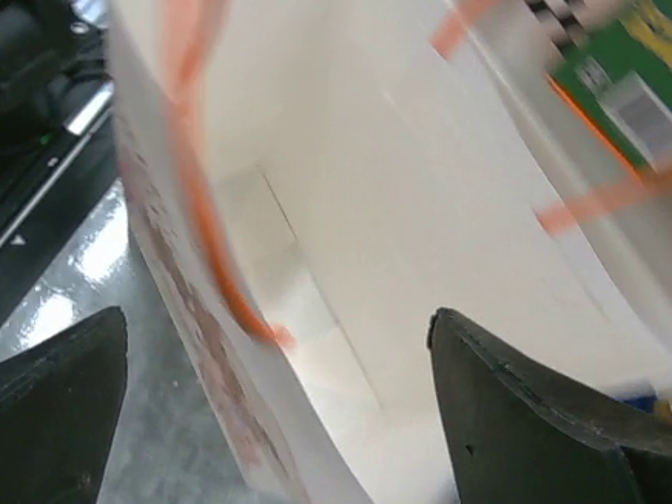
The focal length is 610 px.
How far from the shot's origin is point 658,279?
254mm

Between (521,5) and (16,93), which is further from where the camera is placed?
(16,93)

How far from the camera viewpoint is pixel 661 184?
271 mm

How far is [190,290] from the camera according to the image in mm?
283

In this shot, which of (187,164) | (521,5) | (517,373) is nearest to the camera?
(517,373)

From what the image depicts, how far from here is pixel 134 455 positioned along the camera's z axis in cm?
38.8

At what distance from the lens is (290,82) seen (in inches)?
13.39

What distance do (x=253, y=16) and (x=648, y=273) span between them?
0.650ft

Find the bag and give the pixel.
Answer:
(381, 284)

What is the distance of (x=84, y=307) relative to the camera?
40.7cm

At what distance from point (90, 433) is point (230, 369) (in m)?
0.15

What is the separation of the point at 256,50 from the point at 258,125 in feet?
0.33

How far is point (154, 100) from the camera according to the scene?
202mm

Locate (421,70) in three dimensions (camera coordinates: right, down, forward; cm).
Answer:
(3.5, -7.5, 25.1)

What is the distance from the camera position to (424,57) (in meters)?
0.25

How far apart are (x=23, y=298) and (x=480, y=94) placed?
325 mm

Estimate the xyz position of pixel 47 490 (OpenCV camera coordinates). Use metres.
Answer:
(-0.049, 0.041, 0.100)

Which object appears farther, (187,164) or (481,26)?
(481,26)
